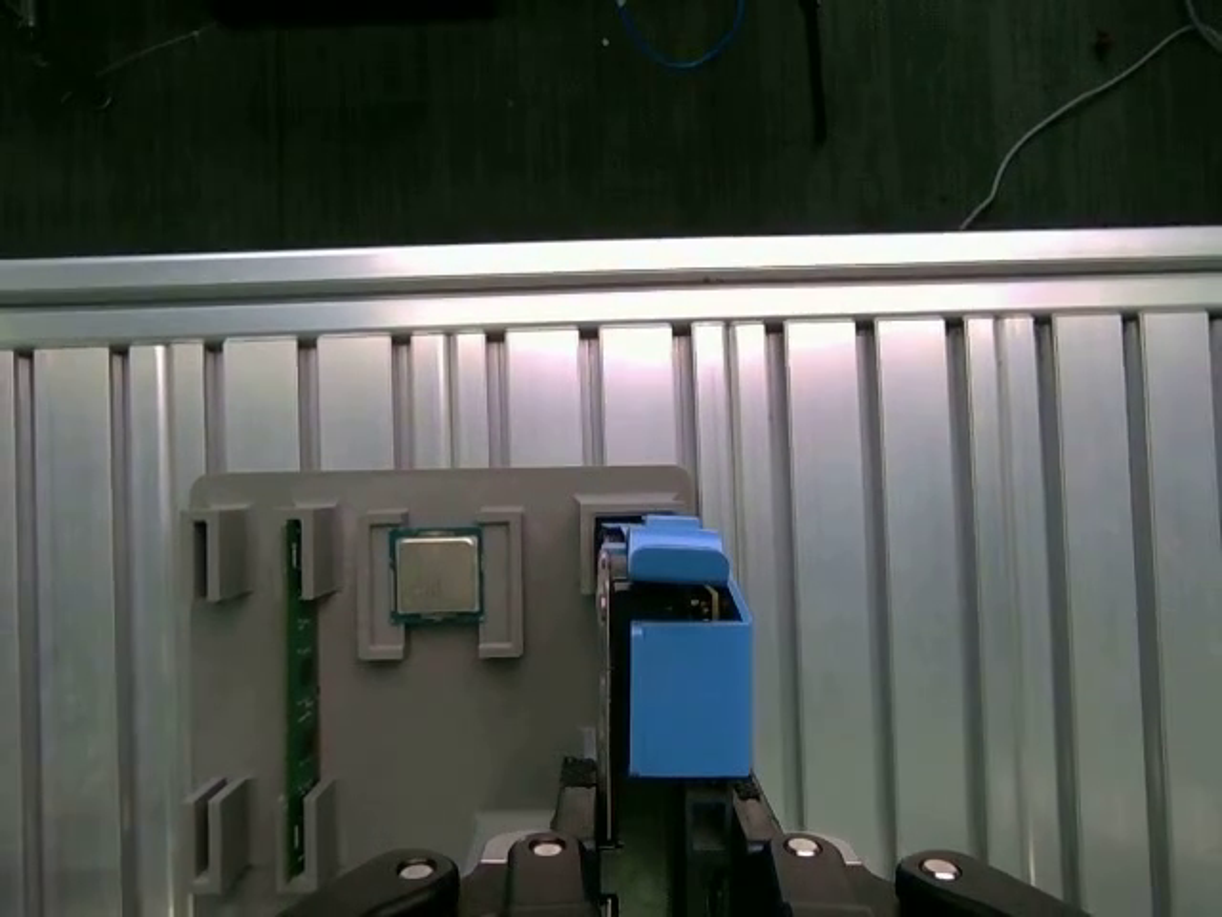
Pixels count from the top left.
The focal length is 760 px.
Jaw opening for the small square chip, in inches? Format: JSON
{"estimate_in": 1.3}
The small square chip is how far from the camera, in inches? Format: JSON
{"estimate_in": 11.6}
